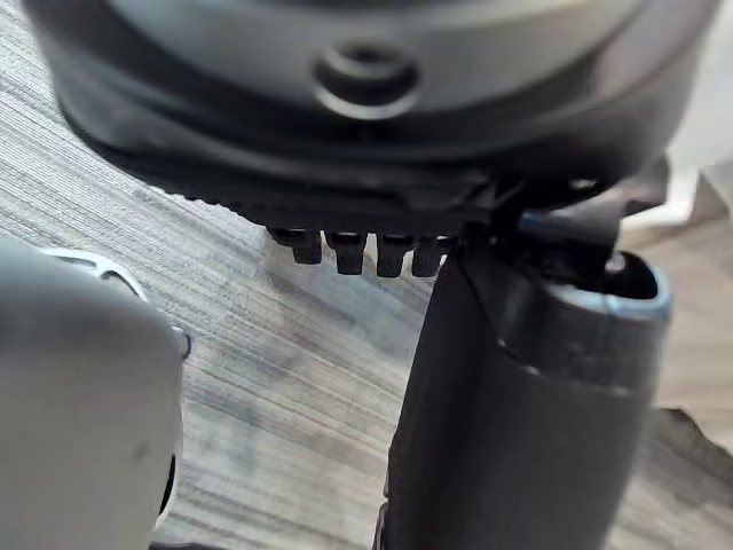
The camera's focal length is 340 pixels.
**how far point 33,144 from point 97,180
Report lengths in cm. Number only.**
9.6

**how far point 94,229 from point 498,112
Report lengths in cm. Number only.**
63.8

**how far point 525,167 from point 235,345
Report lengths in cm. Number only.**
59.0

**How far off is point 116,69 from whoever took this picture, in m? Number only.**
0.044

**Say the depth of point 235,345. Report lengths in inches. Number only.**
22.3

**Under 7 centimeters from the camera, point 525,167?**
Yes

